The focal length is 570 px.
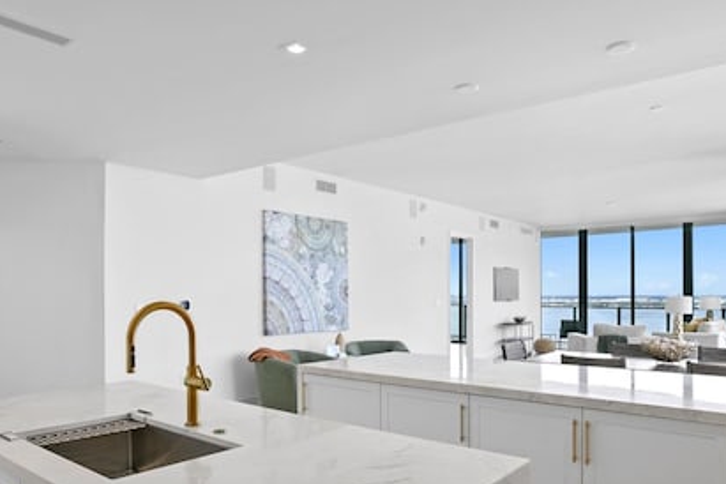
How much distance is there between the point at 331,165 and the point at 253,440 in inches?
195

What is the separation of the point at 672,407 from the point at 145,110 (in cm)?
318

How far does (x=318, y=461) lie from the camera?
138cm

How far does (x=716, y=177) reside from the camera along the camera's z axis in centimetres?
701

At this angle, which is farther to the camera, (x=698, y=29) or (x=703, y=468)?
(x=698, y=29)

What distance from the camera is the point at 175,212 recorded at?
535 cm

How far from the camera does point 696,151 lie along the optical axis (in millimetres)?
5753

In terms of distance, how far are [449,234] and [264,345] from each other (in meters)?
4.18

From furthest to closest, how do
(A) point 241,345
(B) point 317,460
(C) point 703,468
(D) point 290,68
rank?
(A) point 241,345 → (D) point 290,68 → (C) point 703,468 → (B) point 317,460

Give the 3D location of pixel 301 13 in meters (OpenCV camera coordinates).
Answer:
(-0.24, -0.90, 2.35)

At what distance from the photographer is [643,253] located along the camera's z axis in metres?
11.6

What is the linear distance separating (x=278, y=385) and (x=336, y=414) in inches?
83.3

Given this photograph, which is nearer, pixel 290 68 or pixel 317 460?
pixel 317 460

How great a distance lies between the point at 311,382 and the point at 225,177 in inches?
126

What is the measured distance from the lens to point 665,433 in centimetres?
201

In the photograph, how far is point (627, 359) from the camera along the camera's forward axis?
4.77m

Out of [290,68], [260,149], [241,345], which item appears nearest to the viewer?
[290,68]

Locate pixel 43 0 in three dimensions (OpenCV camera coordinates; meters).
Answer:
(-1.20, -0.90, 2.24)

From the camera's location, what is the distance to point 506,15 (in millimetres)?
2374

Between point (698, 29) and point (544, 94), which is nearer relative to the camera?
point (698, 29)

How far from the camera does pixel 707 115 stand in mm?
4607

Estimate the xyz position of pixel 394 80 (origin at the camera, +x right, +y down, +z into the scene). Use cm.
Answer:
(17, -84, 308)

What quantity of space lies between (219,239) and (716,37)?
4.34m
